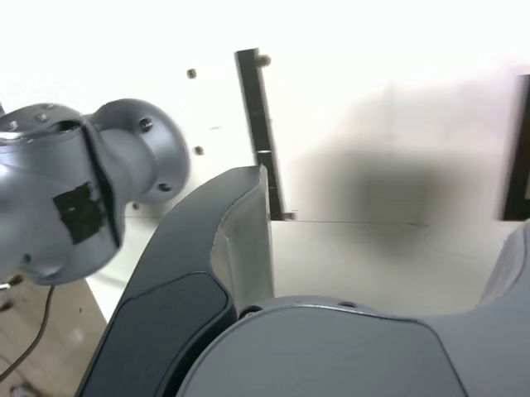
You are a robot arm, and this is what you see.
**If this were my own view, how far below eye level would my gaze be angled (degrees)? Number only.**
58

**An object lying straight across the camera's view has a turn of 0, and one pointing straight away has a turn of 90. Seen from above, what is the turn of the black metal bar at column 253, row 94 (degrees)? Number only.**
80

